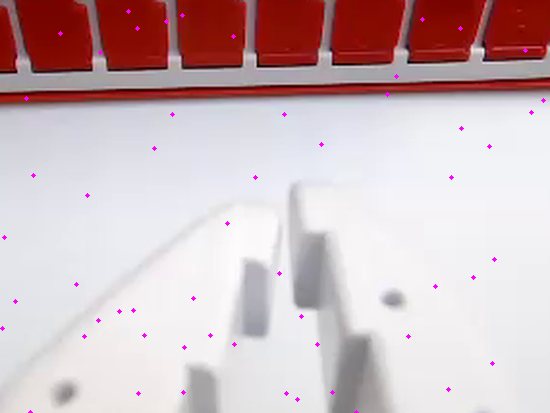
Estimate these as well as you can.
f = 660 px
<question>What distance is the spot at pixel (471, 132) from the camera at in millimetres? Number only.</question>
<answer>296</answer>
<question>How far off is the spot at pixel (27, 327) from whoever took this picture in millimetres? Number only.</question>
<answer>266</answer>
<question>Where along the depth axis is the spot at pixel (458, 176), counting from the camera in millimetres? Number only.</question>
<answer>292</answer>
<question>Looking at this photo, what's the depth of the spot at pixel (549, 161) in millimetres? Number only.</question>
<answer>297</answer>
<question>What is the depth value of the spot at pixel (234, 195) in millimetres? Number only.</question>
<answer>282</answer>
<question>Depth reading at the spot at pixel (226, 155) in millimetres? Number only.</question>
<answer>285</answer>
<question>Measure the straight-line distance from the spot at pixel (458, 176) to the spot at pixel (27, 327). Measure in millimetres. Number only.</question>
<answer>188</answer>
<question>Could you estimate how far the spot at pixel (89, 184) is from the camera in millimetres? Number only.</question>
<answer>279</answer>
